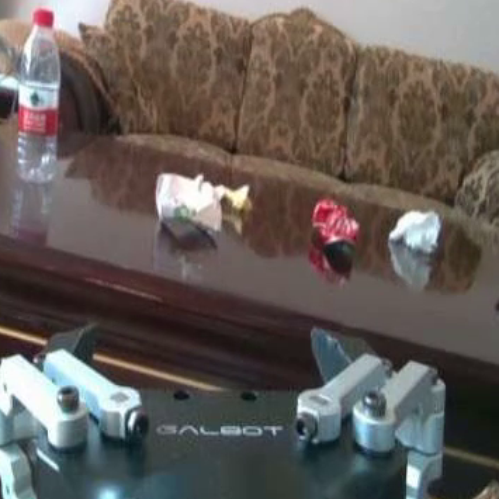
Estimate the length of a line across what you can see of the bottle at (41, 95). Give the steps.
Physical span ≈ 6.3 cm
Edges: (18, 94), (57, 96)
Span in pixels = √((57 - 18)² + (96 - 94)²) = 39 px
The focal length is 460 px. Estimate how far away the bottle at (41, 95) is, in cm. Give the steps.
Distance = focal length · physical span / span in pixels = 460 · 6.3 / 39 = 74.3 cm
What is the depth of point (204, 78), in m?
2.270
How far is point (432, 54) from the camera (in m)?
2.465
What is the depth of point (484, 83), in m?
2.164
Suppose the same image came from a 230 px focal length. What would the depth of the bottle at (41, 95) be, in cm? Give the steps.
Distance = focal length · physical span / span in pixels = 230 · 6.3 / 39 = 37.2 cm
